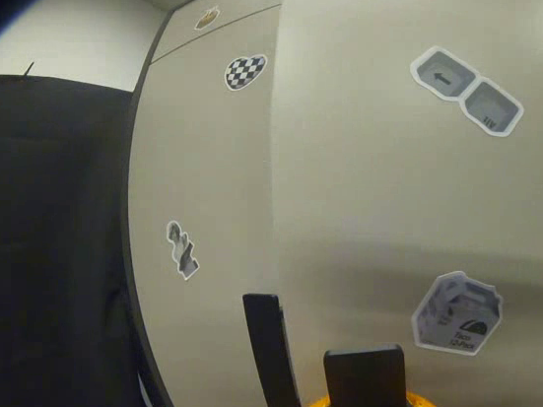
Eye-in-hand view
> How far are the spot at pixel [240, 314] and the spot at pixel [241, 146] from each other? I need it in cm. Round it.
About 16 centimeters, straight-line.
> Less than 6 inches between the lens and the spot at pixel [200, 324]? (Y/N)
N
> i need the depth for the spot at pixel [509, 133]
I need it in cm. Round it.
That's 12 centimeters.
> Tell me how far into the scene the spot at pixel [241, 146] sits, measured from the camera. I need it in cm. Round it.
I'd say 26 centimeters.
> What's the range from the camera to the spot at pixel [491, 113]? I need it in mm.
The camera is 126 millimeters from the spot at pixel [491, 113].
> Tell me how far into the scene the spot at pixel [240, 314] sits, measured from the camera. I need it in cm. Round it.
It's about 25 centimeters away.
